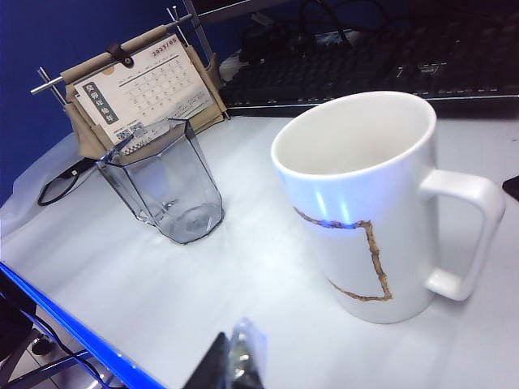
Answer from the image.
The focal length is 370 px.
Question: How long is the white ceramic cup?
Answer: About 12.3 cm

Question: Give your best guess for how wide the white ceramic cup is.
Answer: About 8.5 cm

